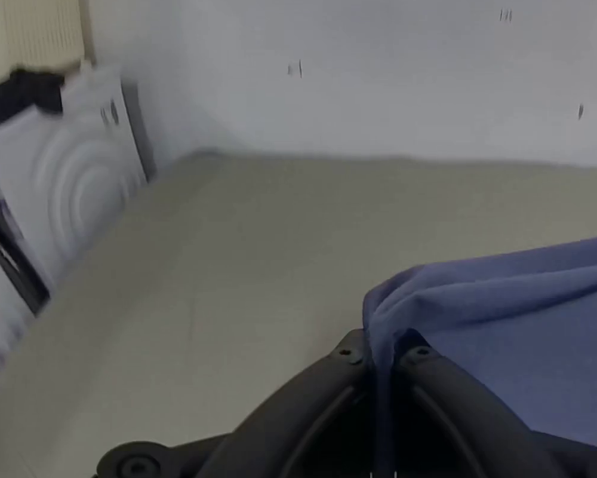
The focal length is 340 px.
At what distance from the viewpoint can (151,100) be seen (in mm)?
1132

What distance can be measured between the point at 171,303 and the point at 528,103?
3.719 ft

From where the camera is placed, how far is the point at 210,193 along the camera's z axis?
38.62 inches

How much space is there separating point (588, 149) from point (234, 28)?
1291mm

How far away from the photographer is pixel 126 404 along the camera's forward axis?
498 millimetres

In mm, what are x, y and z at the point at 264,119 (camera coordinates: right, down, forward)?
(-123, -390, 1084)

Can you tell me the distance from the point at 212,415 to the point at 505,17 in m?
1.173

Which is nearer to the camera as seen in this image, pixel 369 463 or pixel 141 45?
pixel 369 463

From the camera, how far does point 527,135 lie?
0.902 meters

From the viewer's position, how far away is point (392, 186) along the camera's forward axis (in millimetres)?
921

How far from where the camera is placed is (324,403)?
7.7cm

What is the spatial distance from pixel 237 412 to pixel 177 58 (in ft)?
3.452

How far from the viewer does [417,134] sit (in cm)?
99.7

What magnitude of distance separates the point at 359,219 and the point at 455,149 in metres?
0.476

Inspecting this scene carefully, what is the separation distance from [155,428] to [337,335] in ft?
1.117

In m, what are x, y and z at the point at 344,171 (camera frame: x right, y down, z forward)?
(0.139, -0.204, 1.015)

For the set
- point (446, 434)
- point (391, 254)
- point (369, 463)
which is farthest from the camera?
point (391, 254)

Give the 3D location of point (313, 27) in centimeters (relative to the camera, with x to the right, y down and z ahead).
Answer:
(1.9, -61.1, 86.6)

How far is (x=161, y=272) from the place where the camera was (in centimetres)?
73.5

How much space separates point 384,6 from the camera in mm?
778

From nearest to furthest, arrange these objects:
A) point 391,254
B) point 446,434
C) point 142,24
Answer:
point 446,434 < point 391,254 < point 142,24

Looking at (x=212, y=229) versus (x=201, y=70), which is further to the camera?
(x=201, y=70)

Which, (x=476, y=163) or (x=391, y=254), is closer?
(x=391, y=254)
